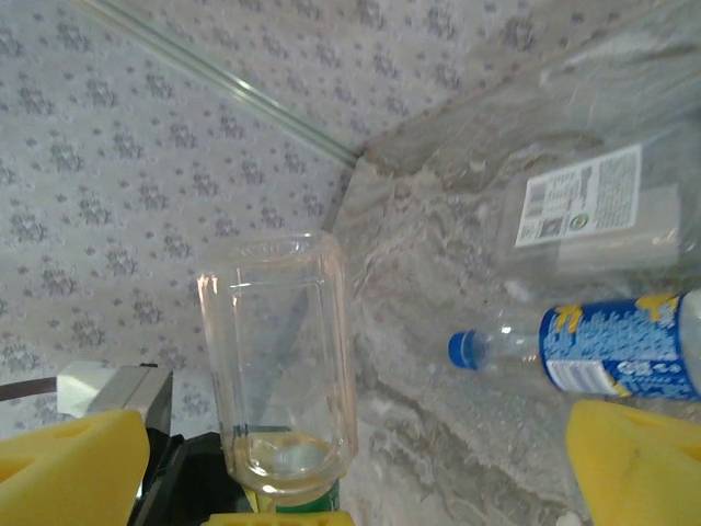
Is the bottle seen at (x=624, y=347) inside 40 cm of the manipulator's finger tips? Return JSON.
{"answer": true}

